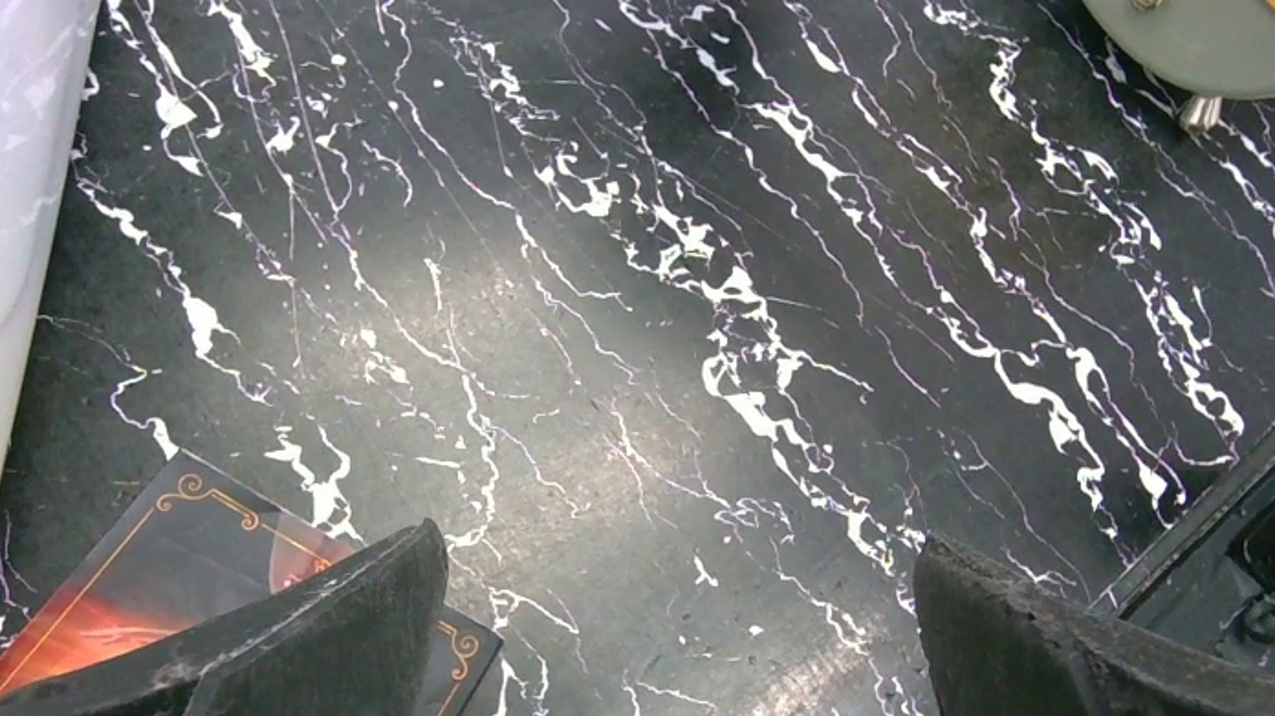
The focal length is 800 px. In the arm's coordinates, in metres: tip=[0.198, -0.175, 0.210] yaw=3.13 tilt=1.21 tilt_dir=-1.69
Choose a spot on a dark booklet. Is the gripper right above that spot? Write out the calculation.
Dark booklet: pixel (162, 568)
Going straight down, the gripper lands at: (550, 638)
Offset right in the image ≈ -0.146 m
Offset up in the image ≈ 0.019 m
Image right, in the arm's axes = (cos(yaw), sin(yaw)) = (cos(3.13), sin(3.13)) = (-1.000, 0.012)
Image up, in the arm's axes = (-sin(yaw), cos(yaw)) = (-0.012, -1.000)
Move = offset right × image right + offset up × image up = -0.146 × (-1.000, 0.012) + 0.019 × (-0.012, -1.000) = (0.146, -0.021) m
Goal = tip + move = (0.198, -0.175) + (0.146, -0.021) = (0.344, -0.196) m
Length of the move = √(0.146² + (-0.021)²) = 0.148 m
Lined up (within 0.02 m)? 0.148 ≥ 0.02, so no
